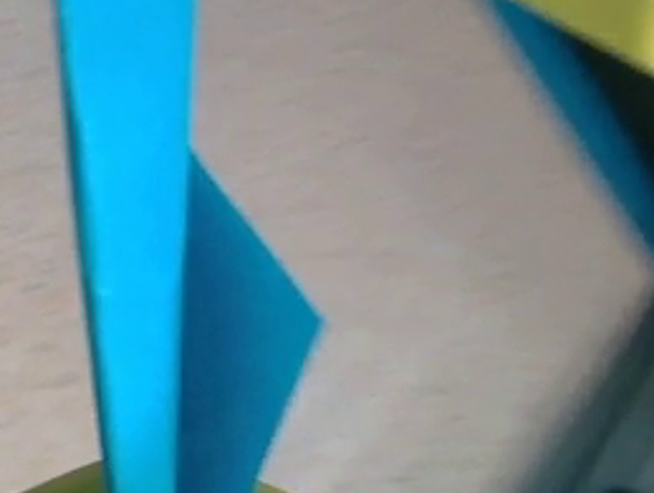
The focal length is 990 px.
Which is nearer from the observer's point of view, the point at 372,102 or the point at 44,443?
the point at 44,443

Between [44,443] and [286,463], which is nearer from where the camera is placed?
[44,443]

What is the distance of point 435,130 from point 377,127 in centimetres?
4.9

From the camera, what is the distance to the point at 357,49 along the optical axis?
55.1 cm

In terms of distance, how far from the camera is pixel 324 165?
50.4 centimetres

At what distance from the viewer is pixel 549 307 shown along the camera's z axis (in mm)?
596

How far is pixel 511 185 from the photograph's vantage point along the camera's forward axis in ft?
2.00

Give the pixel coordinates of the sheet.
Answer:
(130,54)

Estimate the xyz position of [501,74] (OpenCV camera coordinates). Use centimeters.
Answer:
(10.7, -10.8, 63.7)

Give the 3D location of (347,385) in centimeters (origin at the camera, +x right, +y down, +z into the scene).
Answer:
(0.8, 6.3, 47.2)

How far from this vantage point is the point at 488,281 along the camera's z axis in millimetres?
566

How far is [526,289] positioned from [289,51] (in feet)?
0.64

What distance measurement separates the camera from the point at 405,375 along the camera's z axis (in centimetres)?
50.0

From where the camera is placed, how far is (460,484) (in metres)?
0.51

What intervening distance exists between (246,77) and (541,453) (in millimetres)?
251

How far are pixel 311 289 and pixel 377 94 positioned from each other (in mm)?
132

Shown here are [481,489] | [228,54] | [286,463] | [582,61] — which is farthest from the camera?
[582,61]

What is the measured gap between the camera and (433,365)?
1.694ft
